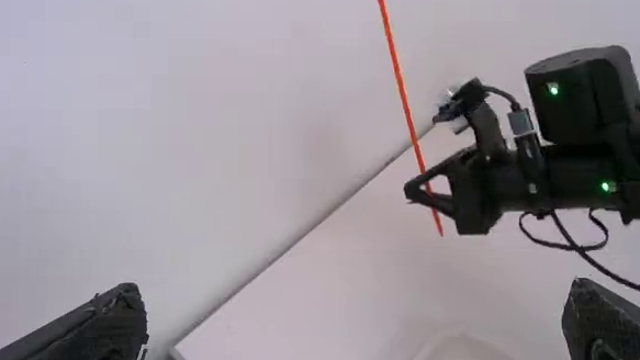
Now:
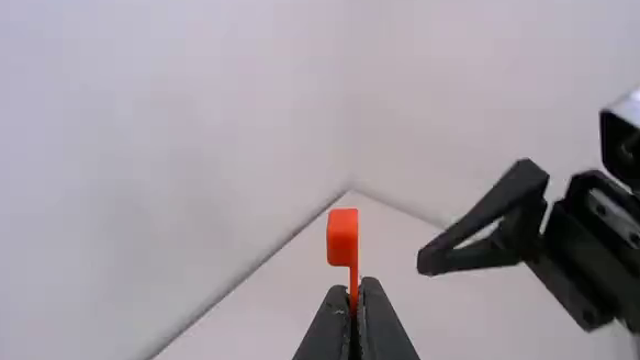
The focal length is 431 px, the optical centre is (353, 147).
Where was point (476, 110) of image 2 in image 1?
[590, 18]
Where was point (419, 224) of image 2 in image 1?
hidden
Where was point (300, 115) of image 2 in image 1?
[383, 40]
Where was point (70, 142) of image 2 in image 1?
[150, 78]
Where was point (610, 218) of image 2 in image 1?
moved
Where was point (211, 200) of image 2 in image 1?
[295, 131]
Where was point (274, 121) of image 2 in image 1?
[355, 47]
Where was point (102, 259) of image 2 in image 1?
[197, 188]
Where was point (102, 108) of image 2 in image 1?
[175, 42]
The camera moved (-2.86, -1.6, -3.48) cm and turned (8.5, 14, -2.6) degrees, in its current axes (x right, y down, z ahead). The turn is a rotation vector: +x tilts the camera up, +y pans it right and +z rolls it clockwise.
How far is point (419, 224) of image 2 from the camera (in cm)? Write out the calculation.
Match in image 1: hidden, so can't triangulate
Estimated depth ≈ 104.2 cm
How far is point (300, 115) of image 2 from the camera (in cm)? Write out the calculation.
Match in image 1: (383, 40)
Lens distortion: small
Without the rotation = (383, 40) rotated by (-8.5, -14, 2.6) degrees = (281, 104)
Parallax in x = 281 - 300 = -19 px
Pixels from centre = 281 - 353 = -72 px
Depth = (focal length × move right - pixels from centre × move ahead) / parallax = (431 × (-2.86) - (-72) × (-3.48)) / (-19) = (-1232.66 - 250.56) / (-19) = -1483.22 / (-19) = 78.1 cm
